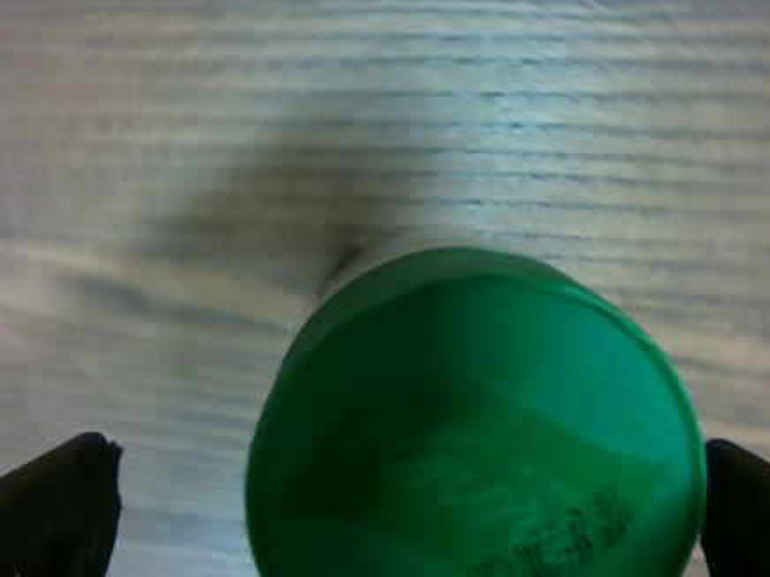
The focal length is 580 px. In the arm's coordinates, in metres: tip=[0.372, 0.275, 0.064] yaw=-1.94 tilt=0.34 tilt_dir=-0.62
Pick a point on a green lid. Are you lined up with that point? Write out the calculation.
Green lid: at (477, 447)
Spot straight below the gripper: (417, 467)
Gap right in the picture ≈ 0.005 m
Gap up in the picture ≈ 0.014 m
Picture right, in the arm's axes = (cos(yaw), sin(yaw)) = (cos(-1.94), sin(-1.94)) = (-0.361, -0.933)
Picture up, in the arm's axes = (-sin(yaw), cos(yaw)) = (0.933, -0.361)
Move = gap right * picture right + gap up * picture up = 0.005 * (-0.361, -0.933) + 0.014 * (0.933, -0.361) = (0.011, -0.010) m
New position = tip + move = (0.372, 0.275) + (0.011, -0.010) = (0.383, 0.265) m
Length of the move = sqrt(0.011^2 + (-0.010)^2) = 0.015 m
Lined up (within 0.02 m)? 0.015 < 0.02, so yes
